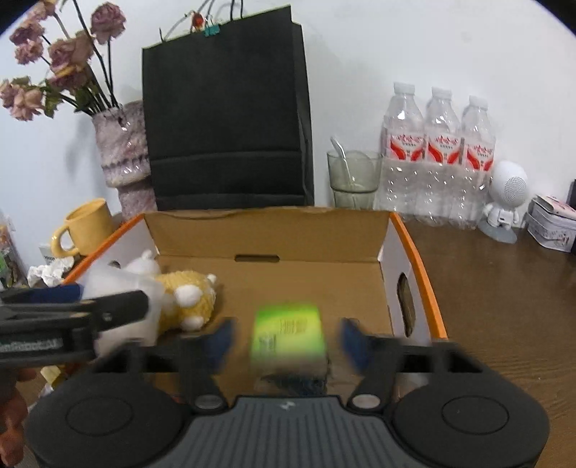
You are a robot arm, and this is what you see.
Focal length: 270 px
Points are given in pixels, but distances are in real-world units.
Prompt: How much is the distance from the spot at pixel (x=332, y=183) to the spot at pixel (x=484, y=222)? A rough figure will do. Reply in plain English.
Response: About 0.29 m apart.

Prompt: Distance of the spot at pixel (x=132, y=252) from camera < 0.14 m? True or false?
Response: false

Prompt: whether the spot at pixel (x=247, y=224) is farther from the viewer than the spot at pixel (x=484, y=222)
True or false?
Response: false

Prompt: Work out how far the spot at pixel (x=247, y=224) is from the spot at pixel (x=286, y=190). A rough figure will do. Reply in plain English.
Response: About 0.08 m.

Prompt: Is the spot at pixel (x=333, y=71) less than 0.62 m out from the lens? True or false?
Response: true

